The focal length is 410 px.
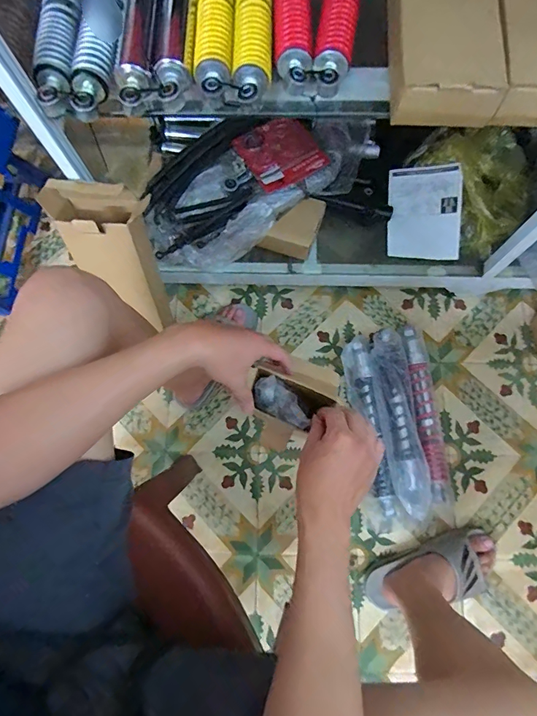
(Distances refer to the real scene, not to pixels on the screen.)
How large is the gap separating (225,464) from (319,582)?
0.53 m

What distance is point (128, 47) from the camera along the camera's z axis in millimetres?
484

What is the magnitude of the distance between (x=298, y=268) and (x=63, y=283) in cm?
54.9

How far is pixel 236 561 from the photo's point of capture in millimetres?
812

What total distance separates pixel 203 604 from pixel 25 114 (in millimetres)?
611

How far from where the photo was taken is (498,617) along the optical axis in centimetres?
78.7

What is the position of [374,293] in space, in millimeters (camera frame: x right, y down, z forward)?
(248, -151, 951)

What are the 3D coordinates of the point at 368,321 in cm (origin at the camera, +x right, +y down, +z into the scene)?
(22.9, -8.5, 93.5)

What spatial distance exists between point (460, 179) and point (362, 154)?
8.10 inches

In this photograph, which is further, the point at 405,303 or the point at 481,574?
the point at 405,303

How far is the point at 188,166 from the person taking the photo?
838mm

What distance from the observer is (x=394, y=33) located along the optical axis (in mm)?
480

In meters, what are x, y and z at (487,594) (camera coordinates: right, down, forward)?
(0.428, 0.462, 0.795)

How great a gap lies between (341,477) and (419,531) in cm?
53.2

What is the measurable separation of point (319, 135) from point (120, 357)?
26.10 inches

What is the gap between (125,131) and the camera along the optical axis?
96.2 cm

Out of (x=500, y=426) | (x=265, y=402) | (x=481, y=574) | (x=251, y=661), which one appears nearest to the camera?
(x=251, y=661)

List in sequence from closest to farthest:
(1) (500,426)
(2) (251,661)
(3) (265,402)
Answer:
(2) (251,661) < (3) (265,402) < (1) (500,426)

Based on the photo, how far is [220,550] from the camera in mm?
824

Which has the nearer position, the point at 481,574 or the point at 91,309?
the point at 91,309

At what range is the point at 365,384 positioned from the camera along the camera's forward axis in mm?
852

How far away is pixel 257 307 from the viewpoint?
96.7cm

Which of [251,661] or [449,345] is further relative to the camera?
[449,345]
